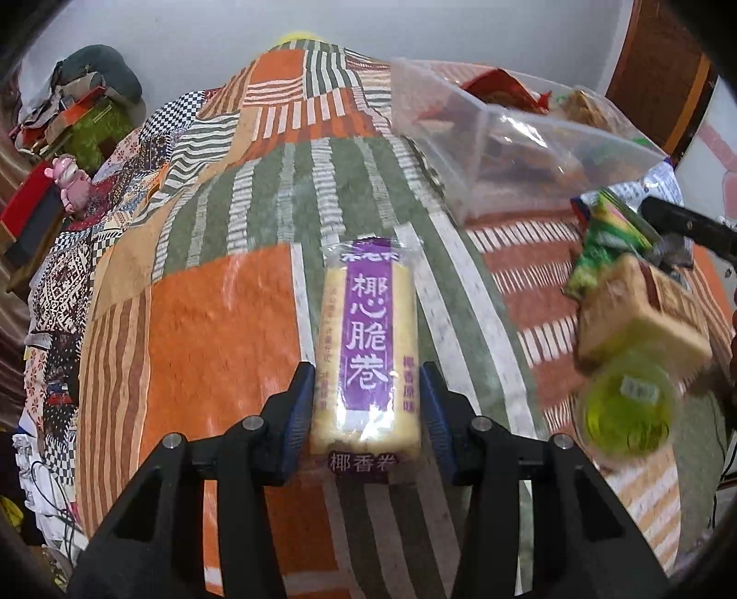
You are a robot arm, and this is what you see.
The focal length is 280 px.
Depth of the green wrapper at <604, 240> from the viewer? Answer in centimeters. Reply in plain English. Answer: That's 11.0 centimetres.
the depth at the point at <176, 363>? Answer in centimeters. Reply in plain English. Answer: 13.8 centimetres or so.
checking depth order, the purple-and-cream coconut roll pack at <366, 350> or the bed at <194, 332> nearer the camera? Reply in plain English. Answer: The purple-and-cream coconut roll pack is closer.
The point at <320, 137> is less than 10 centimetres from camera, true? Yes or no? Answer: No
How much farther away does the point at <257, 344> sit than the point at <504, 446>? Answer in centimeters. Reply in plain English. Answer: That's about 7.4 centimetres.
